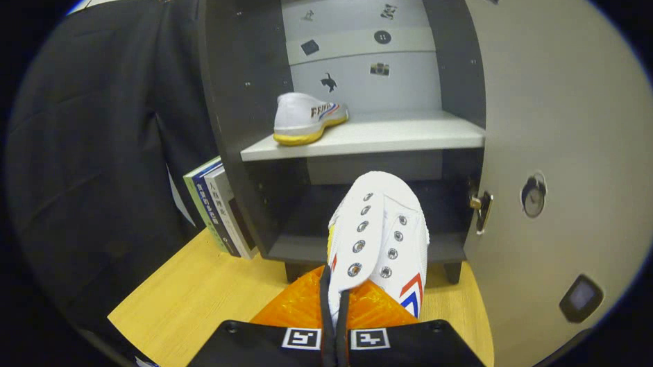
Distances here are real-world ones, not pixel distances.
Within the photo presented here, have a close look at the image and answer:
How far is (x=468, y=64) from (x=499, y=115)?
0.138 m

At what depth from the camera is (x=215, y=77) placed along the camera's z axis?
9.58 inches

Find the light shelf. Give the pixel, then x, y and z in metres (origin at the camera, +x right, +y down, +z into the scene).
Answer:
[402, 137], at (0.088, -0.061, 0.249)

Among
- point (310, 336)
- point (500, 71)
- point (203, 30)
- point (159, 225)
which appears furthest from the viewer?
point (159, 225)

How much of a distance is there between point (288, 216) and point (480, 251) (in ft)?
1.088

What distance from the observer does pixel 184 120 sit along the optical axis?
2.291ft

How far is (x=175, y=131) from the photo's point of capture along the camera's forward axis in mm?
717

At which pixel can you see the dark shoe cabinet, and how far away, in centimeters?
(236, 93), 28.9 centimeters

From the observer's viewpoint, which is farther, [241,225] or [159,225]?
[159,225]

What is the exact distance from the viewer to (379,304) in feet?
0.300

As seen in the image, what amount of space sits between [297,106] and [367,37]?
0.323 meters

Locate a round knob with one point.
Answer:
(533, 196)

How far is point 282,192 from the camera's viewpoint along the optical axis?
41.5 centimetres

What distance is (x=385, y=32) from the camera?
37.9cm

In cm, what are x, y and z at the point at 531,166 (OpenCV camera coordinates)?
(16.2, -1.4, 12.5)

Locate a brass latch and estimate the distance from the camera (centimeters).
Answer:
[482,205], 22.0 centimeters

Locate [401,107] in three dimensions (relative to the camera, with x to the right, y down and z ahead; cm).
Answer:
(16.4, -19.3, 45.8)

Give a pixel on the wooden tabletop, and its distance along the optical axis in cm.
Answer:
(193,293), 38.4 cm

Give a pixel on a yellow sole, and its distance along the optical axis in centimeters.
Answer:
[300, 140], 26.2 centimeters

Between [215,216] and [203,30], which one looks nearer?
[203,30]

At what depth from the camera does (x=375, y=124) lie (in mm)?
339

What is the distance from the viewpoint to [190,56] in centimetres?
60.2

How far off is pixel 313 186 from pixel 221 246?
28.9cm
